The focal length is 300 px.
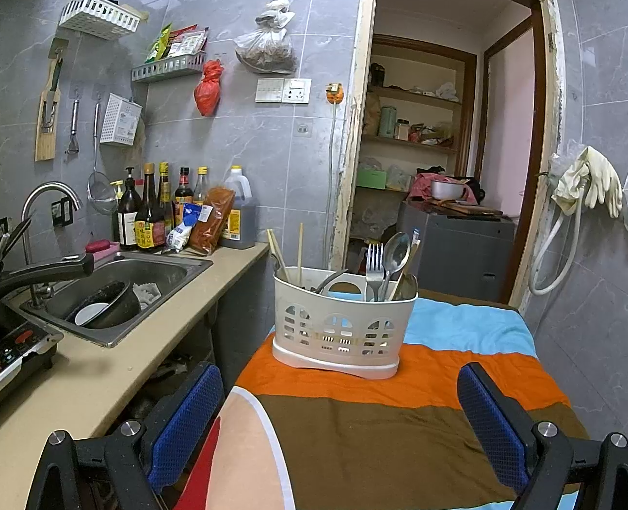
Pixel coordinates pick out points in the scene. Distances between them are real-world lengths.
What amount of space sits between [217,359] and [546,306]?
134.2 cm

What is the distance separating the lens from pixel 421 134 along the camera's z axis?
6.485 feet

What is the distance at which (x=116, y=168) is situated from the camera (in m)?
0.801

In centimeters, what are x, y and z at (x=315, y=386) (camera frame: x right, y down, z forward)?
(0.1, 16.9, 35.8)

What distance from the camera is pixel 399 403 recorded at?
1.103 feet

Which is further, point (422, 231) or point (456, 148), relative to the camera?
point (456, 148)

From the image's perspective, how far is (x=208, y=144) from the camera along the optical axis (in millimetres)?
904

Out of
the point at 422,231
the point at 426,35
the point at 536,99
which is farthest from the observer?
the point at 426,35

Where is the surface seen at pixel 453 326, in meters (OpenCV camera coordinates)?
(0.269, 0.135, 0.520)

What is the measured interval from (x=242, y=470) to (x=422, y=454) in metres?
0.189

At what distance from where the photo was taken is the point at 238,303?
1051mm

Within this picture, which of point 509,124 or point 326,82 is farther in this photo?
point 509,124

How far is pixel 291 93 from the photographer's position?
82.4cm

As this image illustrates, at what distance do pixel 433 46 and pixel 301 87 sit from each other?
161.3 centimetres

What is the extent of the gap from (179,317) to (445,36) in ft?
7.931

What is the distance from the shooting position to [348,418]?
0.309 meters

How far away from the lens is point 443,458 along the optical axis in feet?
0.790

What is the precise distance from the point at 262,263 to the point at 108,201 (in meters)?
0.572

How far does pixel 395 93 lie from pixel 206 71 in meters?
1.584

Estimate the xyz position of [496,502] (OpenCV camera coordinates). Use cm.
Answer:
(17.3, 23.6, 16.9)

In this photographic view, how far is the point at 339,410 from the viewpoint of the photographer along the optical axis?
0.321 m

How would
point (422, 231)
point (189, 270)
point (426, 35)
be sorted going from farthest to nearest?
1. point (426, 35)
2. point (422, 231)
3. point (189, 270)
